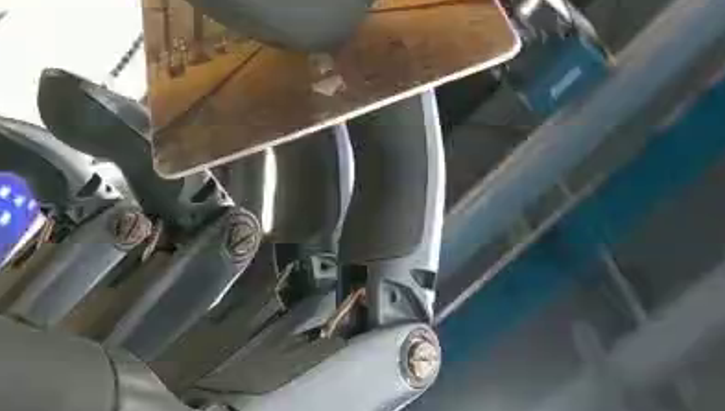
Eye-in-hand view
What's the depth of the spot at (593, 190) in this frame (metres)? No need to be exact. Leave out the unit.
2.82
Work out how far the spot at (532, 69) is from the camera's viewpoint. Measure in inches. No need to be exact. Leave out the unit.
94
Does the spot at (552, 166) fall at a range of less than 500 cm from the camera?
Yes
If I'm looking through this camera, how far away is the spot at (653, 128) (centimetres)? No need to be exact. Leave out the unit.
271
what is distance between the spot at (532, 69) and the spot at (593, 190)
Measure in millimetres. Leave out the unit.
641
